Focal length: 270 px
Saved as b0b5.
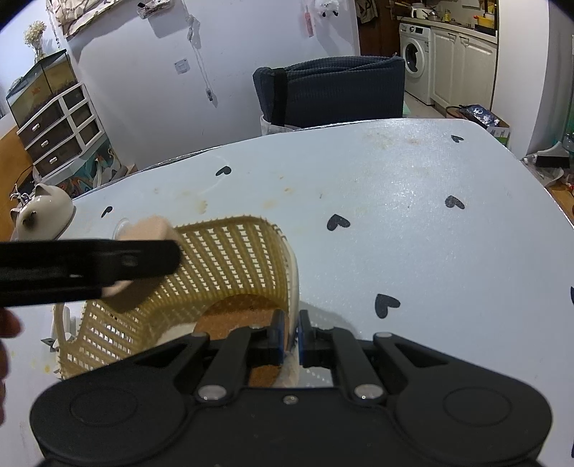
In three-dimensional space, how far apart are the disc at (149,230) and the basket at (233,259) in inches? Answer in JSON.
{"answer_in": 3.5}
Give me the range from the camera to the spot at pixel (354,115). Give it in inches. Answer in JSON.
{"answer_in": 23.4}
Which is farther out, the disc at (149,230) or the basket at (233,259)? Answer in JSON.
{"answer": "basket"}
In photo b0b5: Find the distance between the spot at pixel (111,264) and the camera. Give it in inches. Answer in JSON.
{"answer_in": 3.1}
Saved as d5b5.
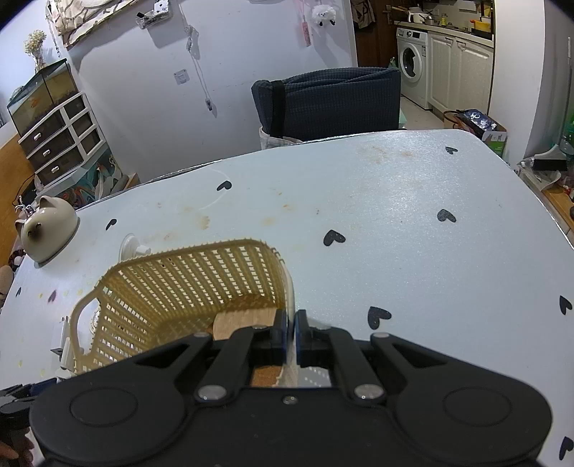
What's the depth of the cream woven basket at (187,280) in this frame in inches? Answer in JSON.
{"answer_in": 9.6}
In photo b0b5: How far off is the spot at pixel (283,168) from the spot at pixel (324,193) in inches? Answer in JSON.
{"answer_in": 3.6}
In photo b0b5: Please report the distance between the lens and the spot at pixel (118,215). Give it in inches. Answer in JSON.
{"answer_in": 16.3}
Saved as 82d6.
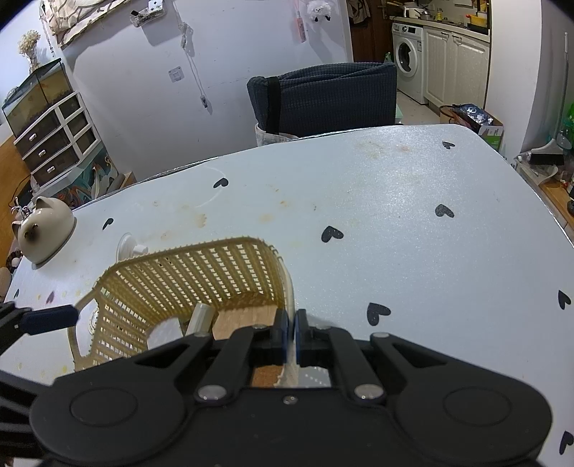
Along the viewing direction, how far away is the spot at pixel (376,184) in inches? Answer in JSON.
{"answer_in": 14.6}
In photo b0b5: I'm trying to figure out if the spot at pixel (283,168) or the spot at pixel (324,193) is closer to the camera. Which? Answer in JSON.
{"answer": "spot at pixel (324,193)"}
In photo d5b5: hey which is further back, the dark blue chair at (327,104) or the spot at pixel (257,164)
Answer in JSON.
{"answer": "dark blue chair at (327,104)"}
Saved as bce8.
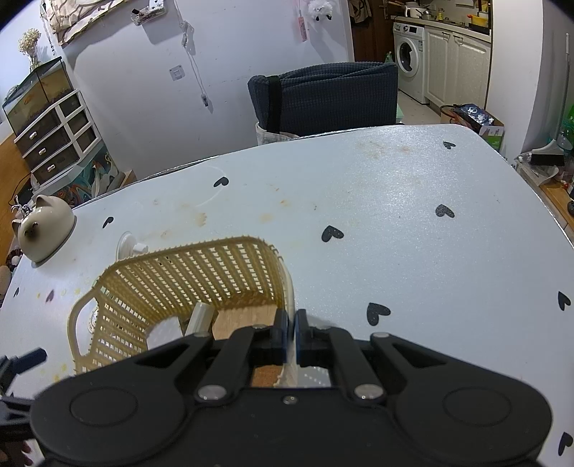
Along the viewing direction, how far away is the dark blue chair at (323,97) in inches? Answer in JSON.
{"answer_in": 22.1}
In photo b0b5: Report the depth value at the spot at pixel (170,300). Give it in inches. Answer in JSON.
{"answer_in": 10.5}
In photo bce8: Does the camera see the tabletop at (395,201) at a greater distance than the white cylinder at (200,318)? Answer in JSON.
{"answer": true}
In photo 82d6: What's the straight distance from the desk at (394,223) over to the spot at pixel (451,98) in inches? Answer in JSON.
{"answer_in": 82.9}
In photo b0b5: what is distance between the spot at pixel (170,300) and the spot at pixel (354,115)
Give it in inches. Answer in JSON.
{"answer_in": 23.1}
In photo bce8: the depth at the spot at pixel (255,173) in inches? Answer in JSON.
{"answer_in": 17.3}
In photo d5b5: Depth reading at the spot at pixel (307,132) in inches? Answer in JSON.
{"answer_in": 24.7}
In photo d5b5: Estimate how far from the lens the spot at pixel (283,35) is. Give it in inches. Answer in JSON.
{"answer_in": 29.7}
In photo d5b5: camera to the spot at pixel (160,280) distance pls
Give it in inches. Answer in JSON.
{"answer_in": 9.6}
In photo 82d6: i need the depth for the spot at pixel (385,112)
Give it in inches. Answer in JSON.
{"answer_in": 23.7}
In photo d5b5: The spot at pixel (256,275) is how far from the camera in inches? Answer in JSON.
{"answer_in": 9.4}
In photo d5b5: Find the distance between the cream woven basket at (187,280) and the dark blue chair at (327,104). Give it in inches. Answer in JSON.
{"answer_in": 21.1}
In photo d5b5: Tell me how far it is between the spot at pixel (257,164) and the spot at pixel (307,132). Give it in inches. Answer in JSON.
{"answer_in": 9.2}
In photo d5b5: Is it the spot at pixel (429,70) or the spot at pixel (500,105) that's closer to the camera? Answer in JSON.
{"answer": "spot at pixel (500,105)"}
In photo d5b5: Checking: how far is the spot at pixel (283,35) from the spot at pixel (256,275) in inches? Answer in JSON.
{"answer_in": 37.9}
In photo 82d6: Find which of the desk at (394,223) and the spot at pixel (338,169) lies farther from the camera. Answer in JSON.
{"answer": "spot at pixel (338,169)"}
